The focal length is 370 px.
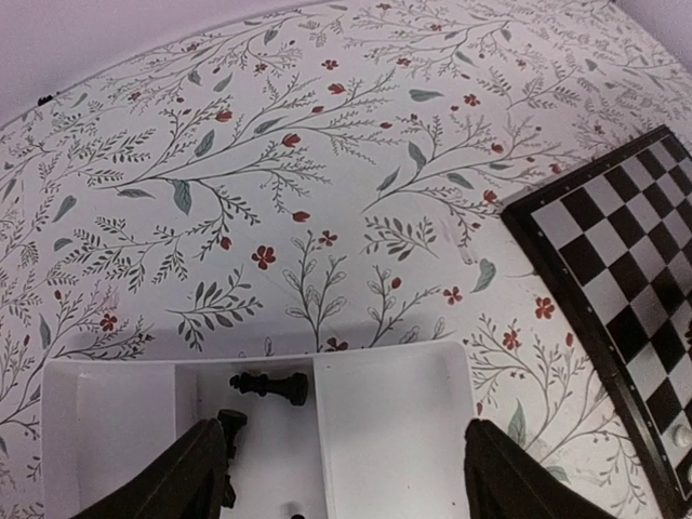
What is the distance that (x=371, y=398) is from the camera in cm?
20.6

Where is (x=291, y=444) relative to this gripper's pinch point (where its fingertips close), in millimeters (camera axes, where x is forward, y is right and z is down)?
(101, -30, 59)

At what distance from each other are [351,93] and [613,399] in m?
0.328

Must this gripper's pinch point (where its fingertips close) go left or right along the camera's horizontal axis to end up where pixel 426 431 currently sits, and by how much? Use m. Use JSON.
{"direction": "right", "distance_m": 0.049}

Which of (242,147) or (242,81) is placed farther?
(242,81)

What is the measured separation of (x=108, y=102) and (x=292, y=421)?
1.239 ft

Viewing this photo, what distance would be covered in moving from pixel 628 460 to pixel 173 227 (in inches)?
14.90

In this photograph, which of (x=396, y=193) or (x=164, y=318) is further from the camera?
(x=396, y=193)

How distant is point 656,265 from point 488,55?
27.4cm

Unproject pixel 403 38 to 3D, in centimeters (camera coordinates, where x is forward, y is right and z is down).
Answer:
(35.5, 6.7, -23.8)

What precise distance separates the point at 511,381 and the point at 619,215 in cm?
16.3

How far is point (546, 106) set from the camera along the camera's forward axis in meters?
0.311

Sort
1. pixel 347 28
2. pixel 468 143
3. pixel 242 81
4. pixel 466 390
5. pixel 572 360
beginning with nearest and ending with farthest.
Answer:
1. pixel 466 390
2. pixel 572 360
3. pixel 468 143
4. pixel 242 81
5. pixel 347 28

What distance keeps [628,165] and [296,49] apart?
0.349 metres

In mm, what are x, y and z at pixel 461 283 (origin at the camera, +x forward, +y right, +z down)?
(237, 79, 20)

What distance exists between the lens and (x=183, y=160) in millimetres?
287

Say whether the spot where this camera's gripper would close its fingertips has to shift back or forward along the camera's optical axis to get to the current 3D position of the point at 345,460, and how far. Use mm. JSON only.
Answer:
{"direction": "forward", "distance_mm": 98}

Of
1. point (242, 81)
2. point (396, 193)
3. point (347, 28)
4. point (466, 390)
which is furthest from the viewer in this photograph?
point (347, 28)

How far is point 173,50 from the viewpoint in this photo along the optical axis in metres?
0.363

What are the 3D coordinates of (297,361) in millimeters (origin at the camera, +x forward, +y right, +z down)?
(194, -24, 58)

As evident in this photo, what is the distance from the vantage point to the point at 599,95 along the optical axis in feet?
1.063

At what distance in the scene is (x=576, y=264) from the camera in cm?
22.3

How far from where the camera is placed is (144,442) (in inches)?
7.62

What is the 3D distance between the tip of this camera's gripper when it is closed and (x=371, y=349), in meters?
0.094

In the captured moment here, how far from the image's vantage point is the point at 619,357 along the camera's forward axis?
0.638 feet

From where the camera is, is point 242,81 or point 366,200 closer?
point 366,200

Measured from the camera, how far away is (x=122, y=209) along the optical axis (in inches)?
10.58
